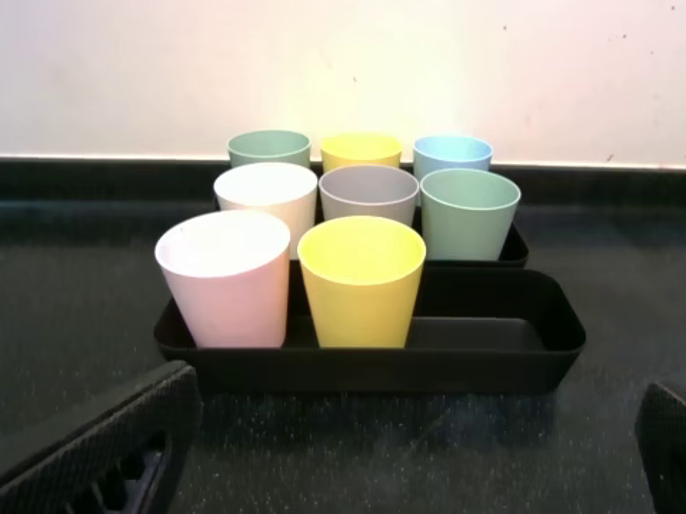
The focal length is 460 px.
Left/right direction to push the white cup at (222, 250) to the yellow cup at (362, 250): right.
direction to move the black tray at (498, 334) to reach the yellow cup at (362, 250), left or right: left
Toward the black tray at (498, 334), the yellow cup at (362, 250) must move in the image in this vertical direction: down.
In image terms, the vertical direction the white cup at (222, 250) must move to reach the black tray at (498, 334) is down.
